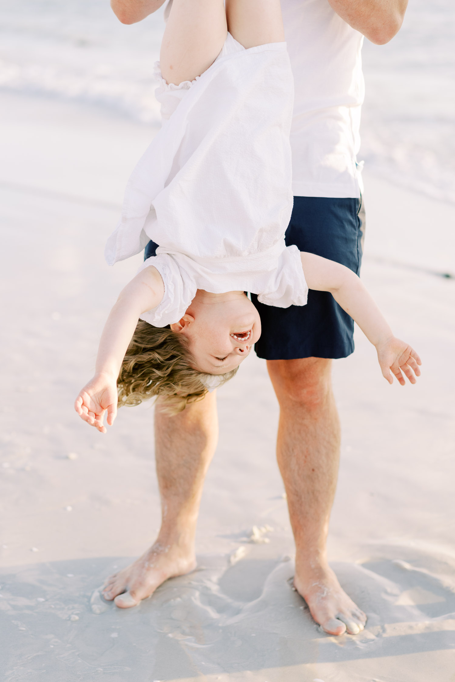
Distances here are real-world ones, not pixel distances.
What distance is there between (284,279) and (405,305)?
7.40 ft

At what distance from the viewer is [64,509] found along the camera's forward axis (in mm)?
2504

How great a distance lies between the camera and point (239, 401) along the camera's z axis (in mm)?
3219

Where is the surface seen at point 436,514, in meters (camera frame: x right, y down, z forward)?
(0.76, 0.63, 2.51)

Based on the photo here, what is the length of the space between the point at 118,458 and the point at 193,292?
1.20 m

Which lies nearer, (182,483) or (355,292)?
(355,292)

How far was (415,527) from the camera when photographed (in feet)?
8.09

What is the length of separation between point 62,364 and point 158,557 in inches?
53.4

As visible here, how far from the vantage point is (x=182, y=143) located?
1848 millimetres

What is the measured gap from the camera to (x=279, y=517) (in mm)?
2576

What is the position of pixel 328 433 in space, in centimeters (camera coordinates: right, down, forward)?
(32, 30, 223)

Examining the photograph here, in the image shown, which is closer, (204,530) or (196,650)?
(196,650)

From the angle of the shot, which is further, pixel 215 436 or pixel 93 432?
pixel 93 432

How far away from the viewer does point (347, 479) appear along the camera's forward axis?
273cm

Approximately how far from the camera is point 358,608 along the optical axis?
2.13m

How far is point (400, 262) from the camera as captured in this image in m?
4.54

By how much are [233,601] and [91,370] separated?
2.81 feet

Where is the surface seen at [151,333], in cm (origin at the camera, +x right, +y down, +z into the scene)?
(-22, -2, 205)

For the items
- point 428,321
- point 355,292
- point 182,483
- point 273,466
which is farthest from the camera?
point 428,321

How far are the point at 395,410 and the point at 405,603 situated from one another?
3.65 ft

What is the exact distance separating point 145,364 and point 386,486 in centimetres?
118

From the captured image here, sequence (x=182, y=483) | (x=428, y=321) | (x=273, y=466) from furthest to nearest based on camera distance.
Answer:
(x=428, y=321), (x=273, y=466), (x=182, y=483)

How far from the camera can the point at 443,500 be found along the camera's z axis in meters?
2.58
